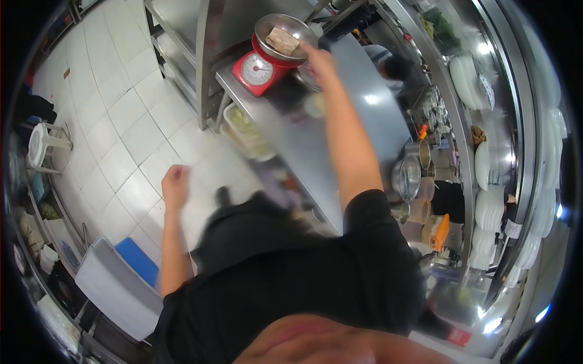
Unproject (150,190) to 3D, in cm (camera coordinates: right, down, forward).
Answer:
(-101.2, 6.2, 107.0)

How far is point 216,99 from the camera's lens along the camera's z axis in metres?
1.074

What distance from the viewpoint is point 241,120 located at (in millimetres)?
821

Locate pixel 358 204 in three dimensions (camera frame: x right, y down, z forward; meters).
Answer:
(0.114, 0.038, 0.294)

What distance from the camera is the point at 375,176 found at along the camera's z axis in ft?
1.126

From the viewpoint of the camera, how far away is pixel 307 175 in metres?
0.637

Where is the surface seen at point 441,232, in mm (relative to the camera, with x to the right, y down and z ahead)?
(1102, 371, 984)

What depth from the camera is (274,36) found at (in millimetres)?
380

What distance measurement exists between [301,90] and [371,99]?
19.44 inches

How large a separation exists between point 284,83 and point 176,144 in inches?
39.22

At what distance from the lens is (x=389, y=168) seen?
93.8 centimetres

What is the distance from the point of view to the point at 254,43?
0.371 metres

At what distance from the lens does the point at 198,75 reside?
0.493 m

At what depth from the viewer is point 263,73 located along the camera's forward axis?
1.621 feet

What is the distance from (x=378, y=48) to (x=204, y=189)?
1650mm
